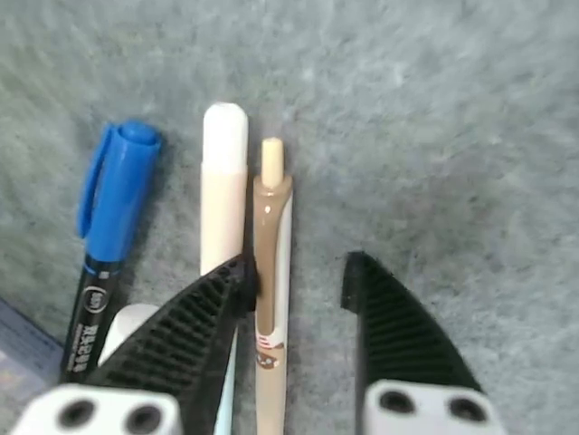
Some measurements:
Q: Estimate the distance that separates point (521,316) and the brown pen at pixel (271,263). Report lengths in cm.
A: approx. 7.8 cm
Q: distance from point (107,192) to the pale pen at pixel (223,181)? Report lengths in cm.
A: approx. 3.0 cm
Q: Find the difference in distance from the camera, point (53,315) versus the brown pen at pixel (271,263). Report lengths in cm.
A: approx. 2.6 cm
